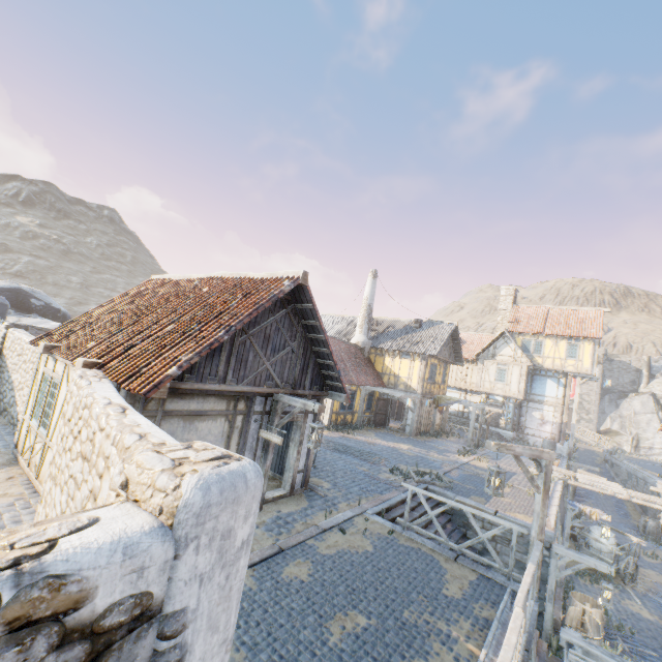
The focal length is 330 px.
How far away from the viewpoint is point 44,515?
17.6 feet

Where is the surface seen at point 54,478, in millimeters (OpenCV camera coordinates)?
(-4526, 2411, 5414)

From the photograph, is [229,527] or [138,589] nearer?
[138,589]

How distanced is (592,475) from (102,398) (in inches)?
1097

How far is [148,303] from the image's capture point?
9781 millimetres

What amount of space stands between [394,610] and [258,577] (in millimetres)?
2460

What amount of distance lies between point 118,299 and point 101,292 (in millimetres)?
68452

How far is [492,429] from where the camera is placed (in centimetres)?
2983

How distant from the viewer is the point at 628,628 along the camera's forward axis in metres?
11.7

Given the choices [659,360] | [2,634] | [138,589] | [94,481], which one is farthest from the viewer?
[659,360]

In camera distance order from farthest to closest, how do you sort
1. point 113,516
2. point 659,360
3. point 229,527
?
point 659,360
point 229,527
point 113,516

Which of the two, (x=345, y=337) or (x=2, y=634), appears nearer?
(x=2, y=634)

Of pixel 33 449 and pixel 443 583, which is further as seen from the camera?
pixel 33 449

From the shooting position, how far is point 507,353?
3053 centimetres

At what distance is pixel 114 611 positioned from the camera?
1497mm

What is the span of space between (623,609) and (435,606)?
12979mm

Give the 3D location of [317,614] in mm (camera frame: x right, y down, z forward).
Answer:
(-225, 4571, 5328)

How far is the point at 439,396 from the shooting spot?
83.5 ft

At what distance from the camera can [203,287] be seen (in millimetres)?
9578

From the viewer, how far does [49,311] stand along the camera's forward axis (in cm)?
2689

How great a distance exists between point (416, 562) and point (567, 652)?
281cm

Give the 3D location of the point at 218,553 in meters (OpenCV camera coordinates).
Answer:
(-0.65, 1.29, 1.92)

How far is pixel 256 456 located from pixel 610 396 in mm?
68410
